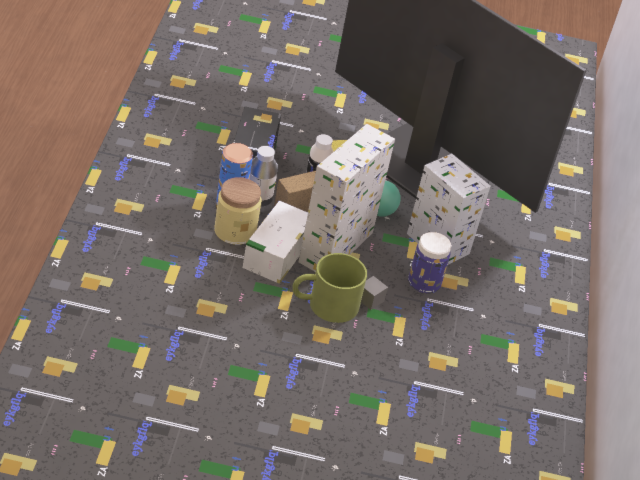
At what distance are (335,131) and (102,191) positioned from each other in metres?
0.498

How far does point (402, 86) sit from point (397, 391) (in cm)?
65.8

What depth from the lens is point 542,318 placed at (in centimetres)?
237.3

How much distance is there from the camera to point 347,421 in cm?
213.5

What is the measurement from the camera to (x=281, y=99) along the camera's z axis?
272.5 centimetres

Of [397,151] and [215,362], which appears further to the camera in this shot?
[397,151]

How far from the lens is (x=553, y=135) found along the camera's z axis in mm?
2358

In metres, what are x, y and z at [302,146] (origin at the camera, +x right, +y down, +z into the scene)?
(-0.034, -0.181, 2.624)

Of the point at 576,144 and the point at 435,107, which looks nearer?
the point at 435,107

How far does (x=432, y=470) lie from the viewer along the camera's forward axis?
6.853ft

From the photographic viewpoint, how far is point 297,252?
2371 millimetres

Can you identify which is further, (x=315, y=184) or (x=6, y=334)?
(x=6, y=334)

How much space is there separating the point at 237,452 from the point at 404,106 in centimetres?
84.0

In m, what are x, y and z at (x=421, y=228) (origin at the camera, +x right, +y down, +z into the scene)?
(0.183, -0.021, 2.442)

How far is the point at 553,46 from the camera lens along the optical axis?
301.8cm

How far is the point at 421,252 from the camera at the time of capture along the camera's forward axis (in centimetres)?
232.5

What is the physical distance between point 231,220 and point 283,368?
301 mm
